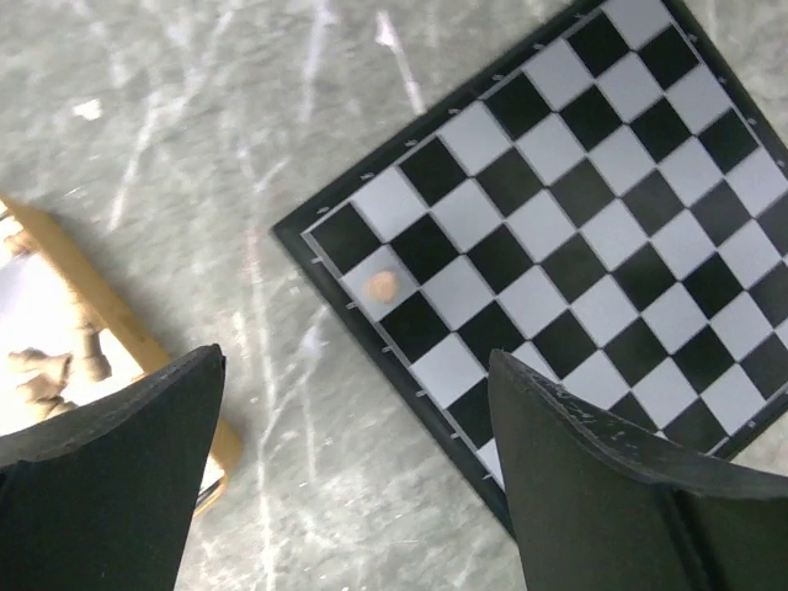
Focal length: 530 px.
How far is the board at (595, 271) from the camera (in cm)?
32.7
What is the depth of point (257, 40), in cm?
30.9
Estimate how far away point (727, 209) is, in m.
0.32
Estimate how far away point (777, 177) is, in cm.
32.5
